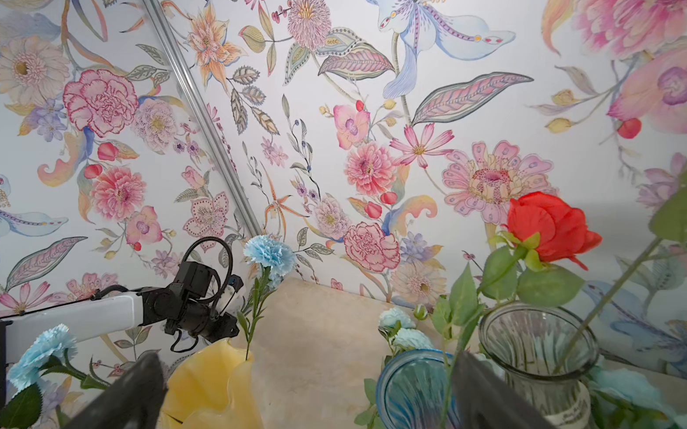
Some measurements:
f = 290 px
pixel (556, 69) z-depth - 15.2in
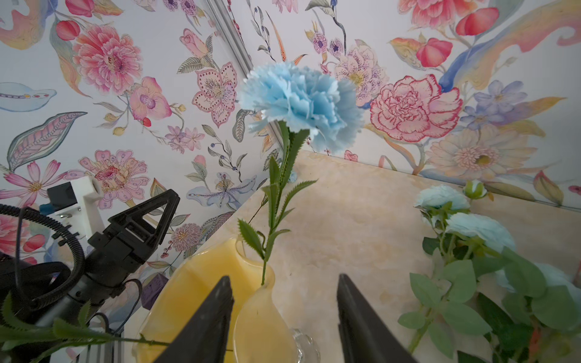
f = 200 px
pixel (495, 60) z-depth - 10.4in
